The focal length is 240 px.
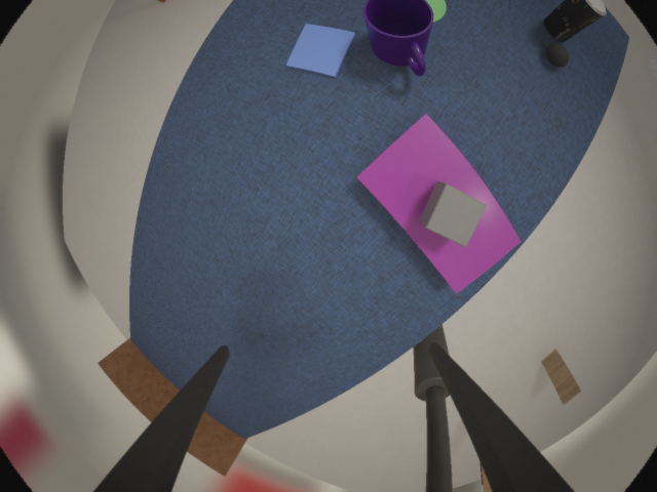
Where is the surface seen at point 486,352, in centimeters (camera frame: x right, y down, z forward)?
(111.0, 74.8, 131.6)

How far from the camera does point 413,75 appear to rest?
26.9 cm

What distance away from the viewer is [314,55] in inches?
11.23

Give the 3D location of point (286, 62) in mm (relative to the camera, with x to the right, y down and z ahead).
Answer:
(-67, -298, 303)

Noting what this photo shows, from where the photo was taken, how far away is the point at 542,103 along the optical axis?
0.714 feet

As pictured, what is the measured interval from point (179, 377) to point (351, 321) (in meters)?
0.823

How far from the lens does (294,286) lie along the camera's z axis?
42.9 centimetres

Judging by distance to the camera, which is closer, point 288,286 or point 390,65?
point 390,65

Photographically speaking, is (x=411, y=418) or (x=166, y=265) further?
(x=411, y=418)

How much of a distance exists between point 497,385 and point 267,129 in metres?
2.245

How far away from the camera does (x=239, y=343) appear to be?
1.737 feet

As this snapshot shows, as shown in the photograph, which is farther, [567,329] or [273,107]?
[567,329]

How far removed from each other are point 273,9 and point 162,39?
2.109 meters

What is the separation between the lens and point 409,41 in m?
0.195

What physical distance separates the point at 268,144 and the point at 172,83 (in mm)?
1797

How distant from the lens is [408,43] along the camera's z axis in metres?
0.200

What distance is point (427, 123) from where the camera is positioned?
0.252m
